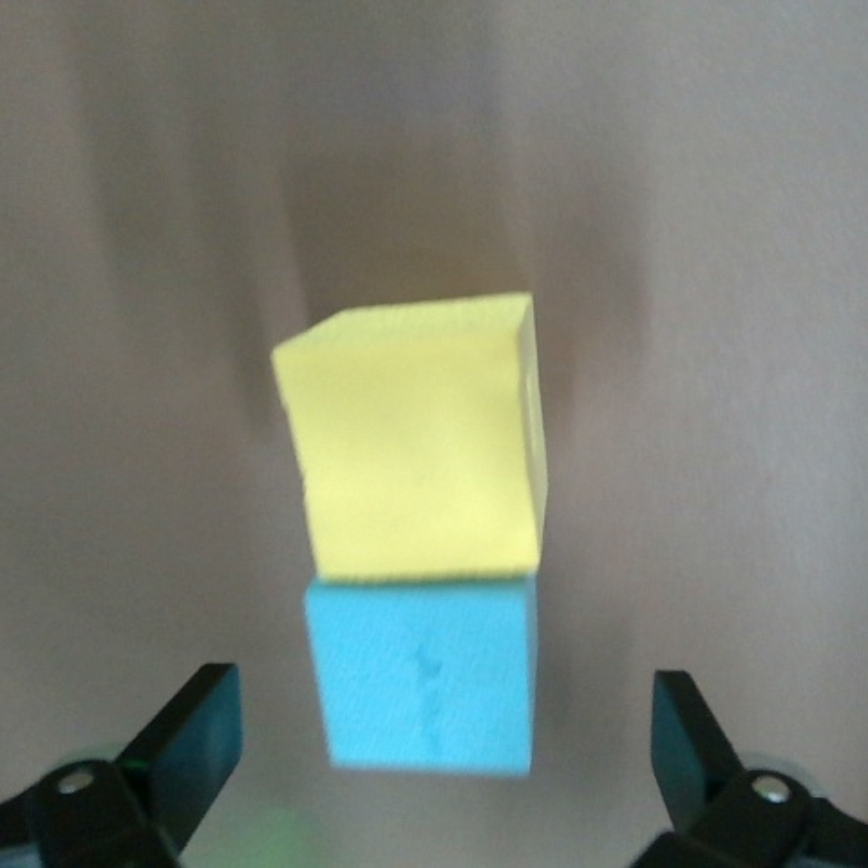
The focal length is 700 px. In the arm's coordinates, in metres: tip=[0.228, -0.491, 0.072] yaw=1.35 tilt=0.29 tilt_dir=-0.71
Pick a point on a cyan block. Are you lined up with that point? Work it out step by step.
Cyan block: at (424, 671)
Where the gripper would land: (462, 656)
Error right in the image ≈ -0.011 m
Error up in the image ≈ -0.006 m
Image right, in the arm's axes = (cos(yaw), sin(yaw)) = (cos(1.35), sin(1.35)) = (0.219, 0.976)
Image up, in the arm's axes = (-sin(yaw), cos(yaw)) = (-0.976, 0.219)
Move = error right × image right + error up × image up = -0.011 × (0.219, 0.976) + (-0.006) × (-0.976, 0.219) = (0.003, -0.012) m
New position = tip + move = (0.228, -0.491) + (0.003, -0.012) = (0.231, -0.503) m
Length of the move = √(0.003² + (-0.012)²) = 0.012 m
Lined up (within 0.02 m)? 0.012 < 0.02, so yes
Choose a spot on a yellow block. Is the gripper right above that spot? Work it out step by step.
Yellow block: at (420, 436)
Where the gripper would land: (462, 656)
Error right in the image ≈ -0.007 m
Error up in the image ≈ 0.060 m
Image right, in the arm's axes = (cos(yaw), sin(yaw)) = (cos(1.35), sin(1.35)) = (0.219, 0.976)
Image up, in the arm's axes = (-sin(yaw), cos(yaw)) = (-0.976, 0.219)
Move = error right × image right + error up × image up = -0.007 × (0.219, 0.976) + 0.060 × (-0.976, 0.219) = (-0.060, 0.006) m
New position = tip + move = (0.228, -0.491) + (-0.060, 0.006) = (0.168, -0.485) m
Length of the move = √((-0.060)² + 0.006²) = 0.060 m
Lined up (within 0.02 m)? 0.060 ≥ 0.02, so no
